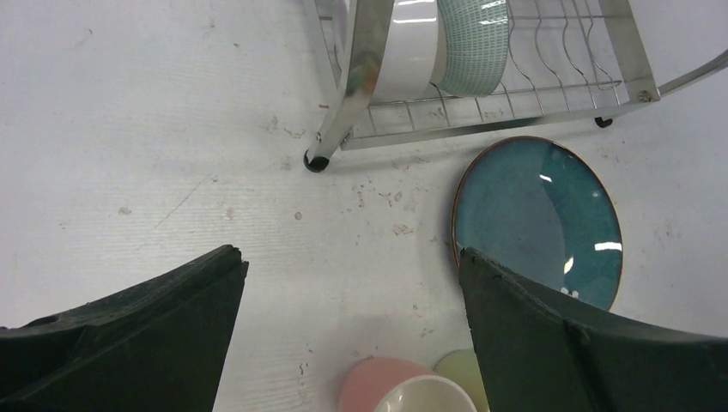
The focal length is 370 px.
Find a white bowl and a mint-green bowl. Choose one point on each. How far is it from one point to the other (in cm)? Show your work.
White bowl: pixel (410, 51), depth: about 25.1 cm
Mint-green bowl: pixel (488, 23), depth: about 27.6 cm
Offset in the image plane: about 7.0 cm
Depth offset = 27.6 - 25.1 = 2.5 cm
Total distance = sqrt(offset in the image plane^2 + depth offset^2) = sqrt(7.0^2 + 2.5^2) = 7.4 cm
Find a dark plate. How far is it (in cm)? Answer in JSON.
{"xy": [534, 216], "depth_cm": 40.4}
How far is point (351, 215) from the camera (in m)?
0.348
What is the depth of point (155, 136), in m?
0.306
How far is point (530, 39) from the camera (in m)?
0.456
